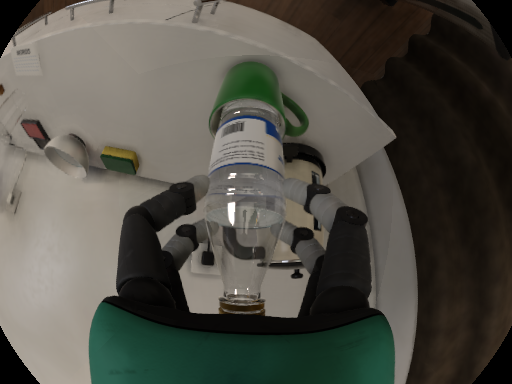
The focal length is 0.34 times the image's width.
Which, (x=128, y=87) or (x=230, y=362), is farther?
(x=128, y=87)

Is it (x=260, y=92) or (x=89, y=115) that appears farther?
(x=89, y=115)

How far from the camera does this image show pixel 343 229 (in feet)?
0.220

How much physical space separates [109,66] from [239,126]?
9.65 inches

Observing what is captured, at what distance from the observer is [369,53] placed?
2.092 ft

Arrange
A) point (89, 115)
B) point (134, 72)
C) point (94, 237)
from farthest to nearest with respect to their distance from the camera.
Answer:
point (94, 237)
point (89, 115)
point (134, 72)

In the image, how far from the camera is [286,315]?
1.487ft

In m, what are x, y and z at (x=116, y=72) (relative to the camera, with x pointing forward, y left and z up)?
(0.156, 0.208, 0.179)

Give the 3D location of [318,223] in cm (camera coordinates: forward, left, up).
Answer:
(28.5, -10.8, -5.4)

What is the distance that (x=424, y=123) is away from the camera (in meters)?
0.497

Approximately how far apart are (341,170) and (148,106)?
43.7cm

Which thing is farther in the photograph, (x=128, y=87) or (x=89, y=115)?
(x=89, y=115)

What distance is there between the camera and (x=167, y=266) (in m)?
0.086

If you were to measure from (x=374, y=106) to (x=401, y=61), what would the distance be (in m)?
0.366

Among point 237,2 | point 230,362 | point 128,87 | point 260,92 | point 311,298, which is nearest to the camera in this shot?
point 230,362

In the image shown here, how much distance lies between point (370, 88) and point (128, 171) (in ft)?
4.000

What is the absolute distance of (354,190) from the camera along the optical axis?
0.863m

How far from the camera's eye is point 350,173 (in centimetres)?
91.3

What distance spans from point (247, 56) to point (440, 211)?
786 mm

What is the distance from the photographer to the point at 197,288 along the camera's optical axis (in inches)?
15.60

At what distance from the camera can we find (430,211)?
1.389 ft

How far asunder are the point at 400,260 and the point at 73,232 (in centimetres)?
125.9

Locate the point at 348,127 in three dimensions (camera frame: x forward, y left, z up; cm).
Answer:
(26.9, -16.7, 11.7)
